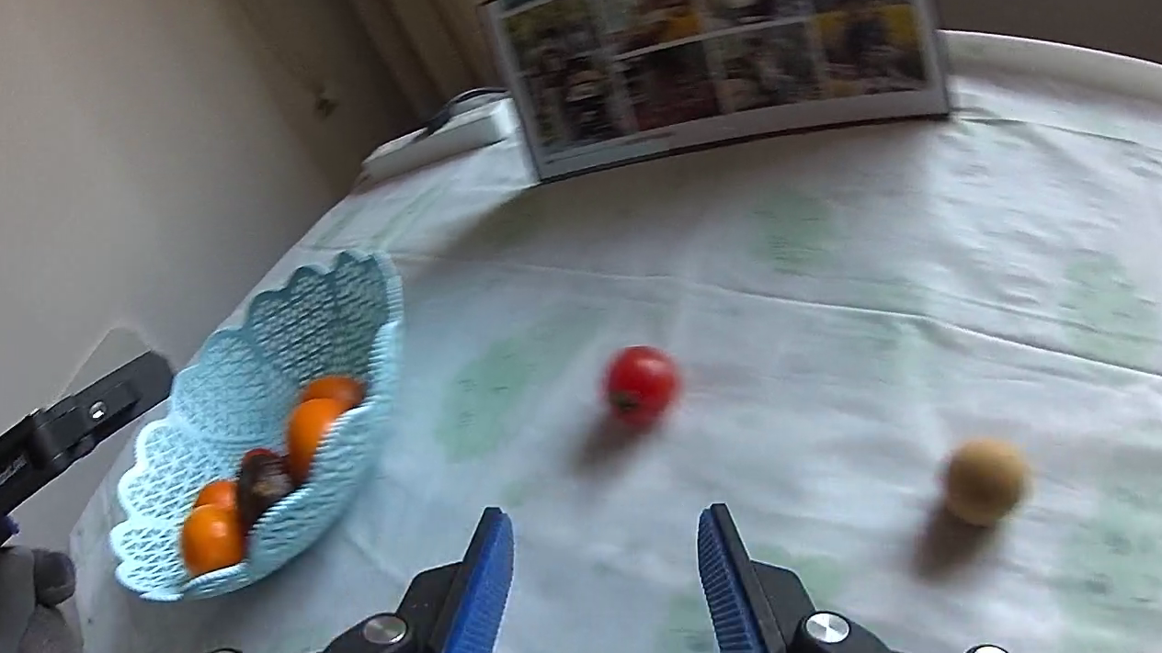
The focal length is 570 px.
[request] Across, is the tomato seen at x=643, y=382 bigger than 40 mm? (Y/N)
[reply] N
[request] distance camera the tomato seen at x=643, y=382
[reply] Around 195 mm.
